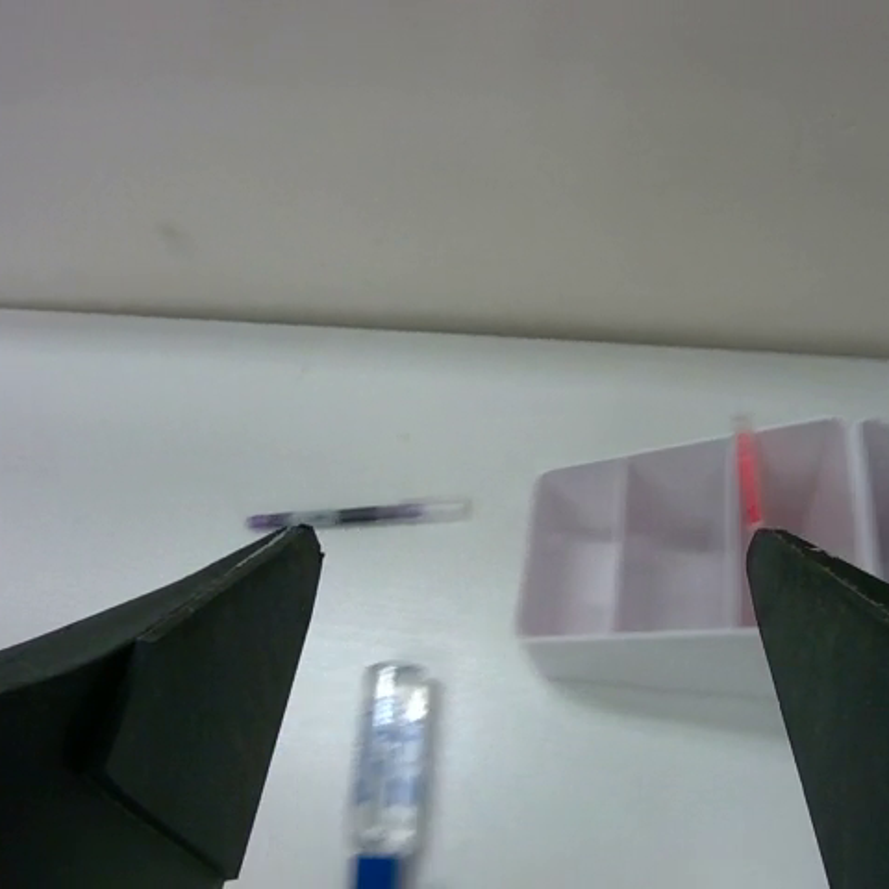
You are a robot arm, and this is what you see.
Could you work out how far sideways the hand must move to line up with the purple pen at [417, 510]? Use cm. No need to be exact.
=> Close to 7cm to the left.
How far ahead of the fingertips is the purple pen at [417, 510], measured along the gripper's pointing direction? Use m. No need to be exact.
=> Estimated 0.19m.
